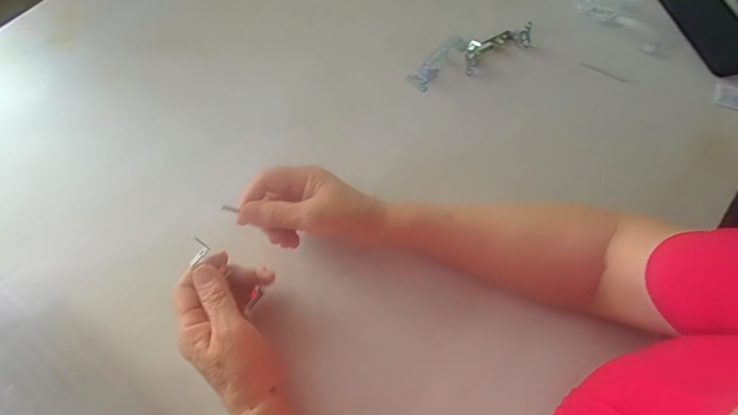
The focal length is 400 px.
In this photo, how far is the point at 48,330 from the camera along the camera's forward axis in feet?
1.28

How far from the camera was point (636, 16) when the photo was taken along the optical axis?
569 millimetres

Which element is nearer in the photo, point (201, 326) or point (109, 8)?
point (201, 326)

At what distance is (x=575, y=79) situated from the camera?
0.55 meters

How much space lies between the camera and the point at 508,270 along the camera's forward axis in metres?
0.40

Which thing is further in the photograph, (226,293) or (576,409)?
(226,293)

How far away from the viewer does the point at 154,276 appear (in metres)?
0.47

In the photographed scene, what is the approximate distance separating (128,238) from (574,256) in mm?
484

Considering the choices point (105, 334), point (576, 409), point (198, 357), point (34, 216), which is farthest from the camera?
point (34, 216)

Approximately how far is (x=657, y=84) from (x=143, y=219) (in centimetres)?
66.8

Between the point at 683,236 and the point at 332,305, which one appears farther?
the point at 332,305

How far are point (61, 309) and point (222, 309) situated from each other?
0.678 ft

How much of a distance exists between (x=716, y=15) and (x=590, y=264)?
1.580 ft

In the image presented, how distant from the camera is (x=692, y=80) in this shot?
1.705 feet

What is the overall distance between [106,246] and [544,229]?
1.547 ft

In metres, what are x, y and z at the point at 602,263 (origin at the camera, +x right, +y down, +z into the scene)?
(0.206, 0.049, 0.356)

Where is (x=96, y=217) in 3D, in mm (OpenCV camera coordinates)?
(-329, 13, 487)

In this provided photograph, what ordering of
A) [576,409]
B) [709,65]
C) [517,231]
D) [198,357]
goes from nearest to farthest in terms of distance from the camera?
[576,409], [198,357], [517,231], [709,65]

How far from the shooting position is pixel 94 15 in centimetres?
60.4

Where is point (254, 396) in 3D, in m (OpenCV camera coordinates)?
(-0.092, 0.153, 0.327)

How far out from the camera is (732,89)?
1.679ft

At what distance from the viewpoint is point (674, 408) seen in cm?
24.4

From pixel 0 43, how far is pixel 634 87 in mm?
868
